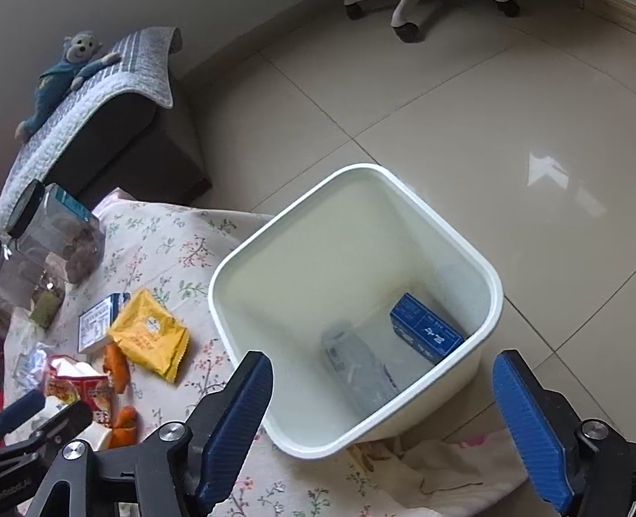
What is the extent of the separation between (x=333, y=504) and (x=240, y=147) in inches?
34.59

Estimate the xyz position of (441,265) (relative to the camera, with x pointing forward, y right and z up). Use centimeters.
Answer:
(36.7, 12.6, -0.7)

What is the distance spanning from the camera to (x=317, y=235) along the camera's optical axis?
0.409 meters

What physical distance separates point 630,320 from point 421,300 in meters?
0.326

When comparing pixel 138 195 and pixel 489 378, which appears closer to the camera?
pixel 489 378

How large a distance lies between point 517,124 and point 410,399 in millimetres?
633

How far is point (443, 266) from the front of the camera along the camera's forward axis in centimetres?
36.6

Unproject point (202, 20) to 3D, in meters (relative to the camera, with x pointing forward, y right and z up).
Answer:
(1.089, -0.449, 0.832)

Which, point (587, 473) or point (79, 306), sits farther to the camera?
point (79, 306)

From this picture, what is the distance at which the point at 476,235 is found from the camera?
1.864 feet

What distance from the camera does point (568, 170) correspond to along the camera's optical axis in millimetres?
546

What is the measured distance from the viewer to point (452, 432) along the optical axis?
17.46 inches

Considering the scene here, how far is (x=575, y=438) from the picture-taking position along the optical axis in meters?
0.061

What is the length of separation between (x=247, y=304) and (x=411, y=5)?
972 mm

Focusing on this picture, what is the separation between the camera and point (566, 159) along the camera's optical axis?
55.6 cm

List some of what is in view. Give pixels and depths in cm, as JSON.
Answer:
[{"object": "dark-blue carton", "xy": [424, 328], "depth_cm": 47.1}, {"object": "white plastic waste bin", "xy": [261, 252], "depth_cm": 39.1}]

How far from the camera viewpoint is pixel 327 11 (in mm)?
1216

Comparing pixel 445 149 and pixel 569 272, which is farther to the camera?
pixel 445 149
